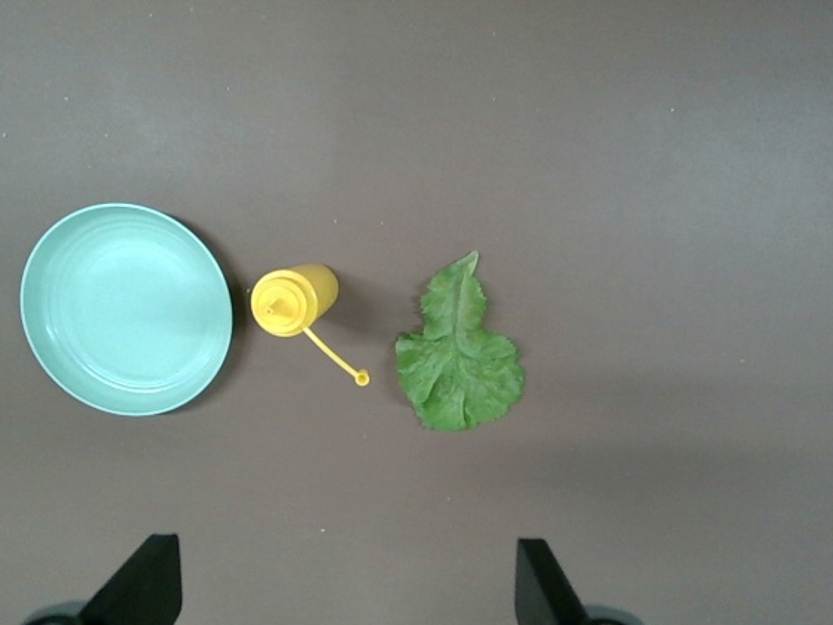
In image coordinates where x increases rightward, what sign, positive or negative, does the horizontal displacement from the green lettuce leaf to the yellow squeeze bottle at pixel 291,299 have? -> Negative.
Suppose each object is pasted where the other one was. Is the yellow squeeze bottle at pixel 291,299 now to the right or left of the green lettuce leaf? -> Right.
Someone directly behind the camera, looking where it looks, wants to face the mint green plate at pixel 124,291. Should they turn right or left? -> Left.
